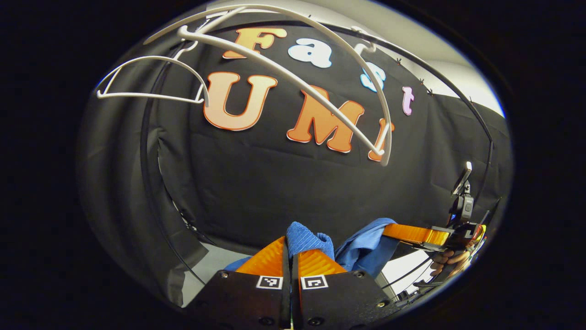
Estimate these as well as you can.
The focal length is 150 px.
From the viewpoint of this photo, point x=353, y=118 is 69.2 centimetres away.
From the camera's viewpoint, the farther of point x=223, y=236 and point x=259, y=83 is point x=223, y=236.
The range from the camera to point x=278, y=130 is 64.7 centimetres.
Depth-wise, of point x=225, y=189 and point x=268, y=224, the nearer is point x=225, y=189.
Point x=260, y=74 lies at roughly 52.6 centimetres from the camera.
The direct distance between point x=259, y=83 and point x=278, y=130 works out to 26.8 centimetres.
